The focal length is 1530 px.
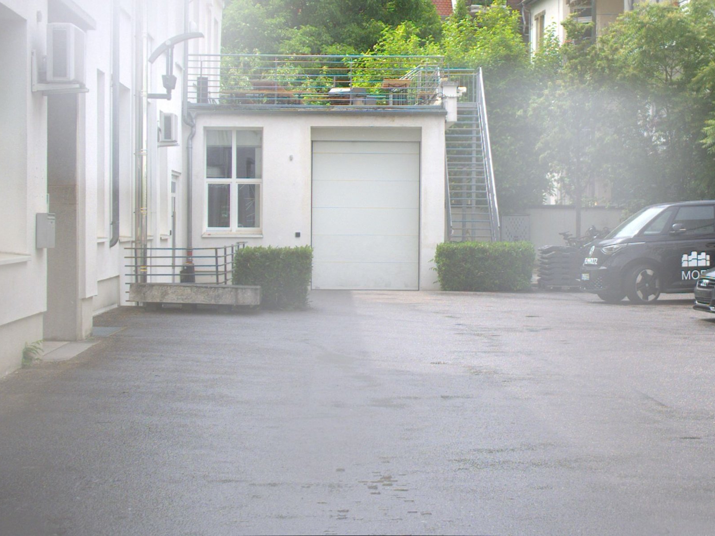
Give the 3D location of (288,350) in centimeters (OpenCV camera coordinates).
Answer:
(-74, 88, 1636)

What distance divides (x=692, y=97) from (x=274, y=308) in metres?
20.4

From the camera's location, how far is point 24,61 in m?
13.6

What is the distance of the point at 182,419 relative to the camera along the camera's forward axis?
10753mm

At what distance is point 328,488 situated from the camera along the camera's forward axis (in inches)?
313

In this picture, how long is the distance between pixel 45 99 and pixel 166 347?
10.4ft

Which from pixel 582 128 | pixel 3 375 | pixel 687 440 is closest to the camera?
pixel 687 440

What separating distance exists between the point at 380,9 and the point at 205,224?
32.9 meters

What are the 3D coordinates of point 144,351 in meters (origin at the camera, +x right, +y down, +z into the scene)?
(-2.13, 0.83, 15.30)

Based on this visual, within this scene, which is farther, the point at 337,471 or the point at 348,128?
the point at 348,128

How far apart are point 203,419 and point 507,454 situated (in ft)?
8.25

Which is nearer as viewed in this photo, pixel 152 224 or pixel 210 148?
pixel 152 224

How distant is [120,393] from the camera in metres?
12.0

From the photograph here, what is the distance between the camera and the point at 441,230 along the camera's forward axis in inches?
1331

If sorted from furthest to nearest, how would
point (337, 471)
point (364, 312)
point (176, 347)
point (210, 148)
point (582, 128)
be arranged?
point (582, 128)
point (210, 148)
point (364, 312)
point (176, 347)
point (337, 471)

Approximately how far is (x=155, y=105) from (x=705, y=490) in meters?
18.2

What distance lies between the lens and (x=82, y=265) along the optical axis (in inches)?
662

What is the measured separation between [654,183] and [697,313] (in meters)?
19.8

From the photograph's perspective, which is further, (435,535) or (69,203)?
(69,203)

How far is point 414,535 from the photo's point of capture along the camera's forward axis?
22.2 ft

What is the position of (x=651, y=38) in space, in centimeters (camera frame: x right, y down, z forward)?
(770, -596, 4008)

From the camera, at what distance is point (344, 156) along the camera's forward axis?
3446cm

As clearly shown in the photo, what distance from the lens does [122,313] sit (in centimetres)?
2093
